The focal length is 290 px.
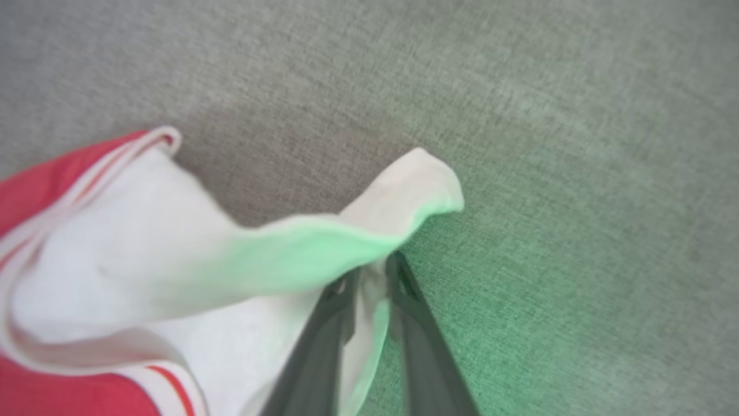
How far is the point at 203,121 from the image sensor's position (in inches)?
3.47

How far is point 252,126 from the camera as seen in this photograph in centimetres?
8.8

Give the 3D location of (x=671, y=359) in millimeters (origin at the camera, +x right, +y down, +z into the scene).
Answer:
(106, 53, 95)

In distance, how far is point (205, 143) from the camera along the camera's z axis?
8.9 cm

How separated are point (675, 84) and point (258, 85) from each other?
0.419 ft

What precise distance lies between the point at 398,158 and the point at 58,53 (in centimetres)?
11.6

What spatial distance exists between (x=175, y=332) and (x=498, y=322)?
10.8cm

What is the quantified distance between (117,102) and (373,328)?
10.9cm

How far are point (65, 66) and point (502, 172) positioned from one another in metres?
0.144

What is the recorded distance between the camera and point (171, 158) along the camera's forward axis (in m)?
0.090

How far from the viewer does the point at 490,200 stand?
8.8 cm

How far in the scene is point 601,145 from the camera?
0.086 m

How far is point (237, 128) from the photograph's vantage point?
0.088 metres

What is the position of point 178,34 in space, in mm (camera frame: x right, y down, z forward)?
(-58, -52, 85)

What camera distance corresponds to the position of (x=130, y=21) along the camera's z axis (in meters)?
0.085

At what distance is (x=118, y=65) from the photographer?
0.286 feet

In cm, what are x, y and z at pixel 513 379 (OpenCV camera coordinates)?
(4.9, 5.9, 9.7)

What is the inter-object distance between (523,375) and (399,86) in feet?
0.338
